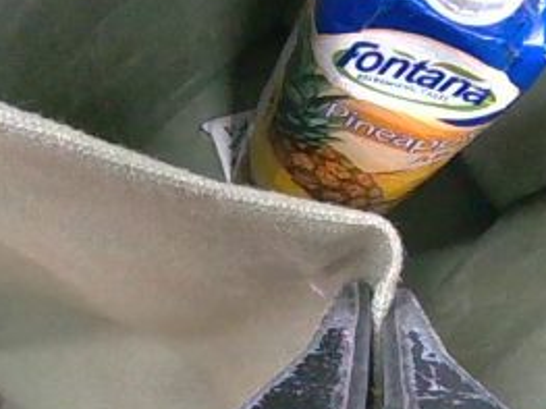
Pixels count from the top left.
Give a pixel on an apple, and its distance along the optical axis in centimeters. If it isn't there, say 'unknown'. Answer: unknown
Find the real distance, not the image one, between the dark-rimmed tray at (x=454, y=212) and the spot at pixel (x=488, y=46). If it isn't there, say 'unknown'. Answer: unknown
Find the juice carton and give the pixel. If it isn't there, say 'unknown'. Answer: (x=424, y=13)
